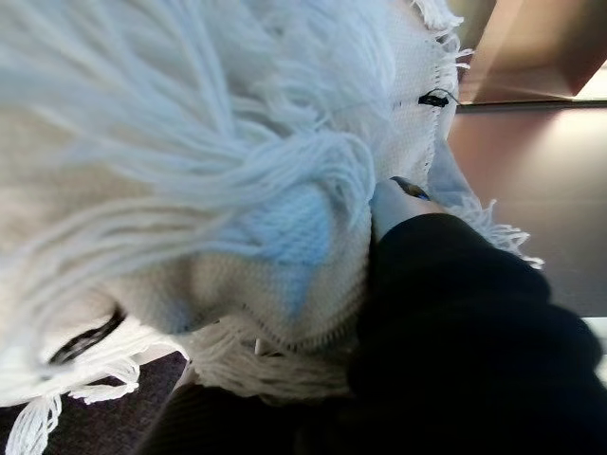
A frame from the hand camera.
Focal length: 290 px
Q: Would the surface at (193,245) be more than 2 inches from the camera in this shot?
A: Yes
